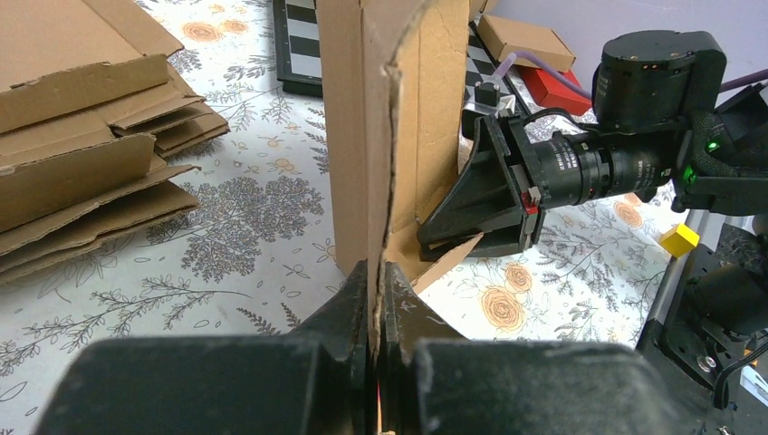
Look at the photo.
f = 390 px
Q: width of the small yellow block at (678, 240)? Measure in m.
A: 0.033 meters
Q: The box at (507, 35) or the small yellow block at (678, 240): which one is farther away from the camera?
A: the box
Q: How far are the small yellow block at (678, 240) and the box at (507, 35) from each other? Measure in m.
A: 0.351 meters
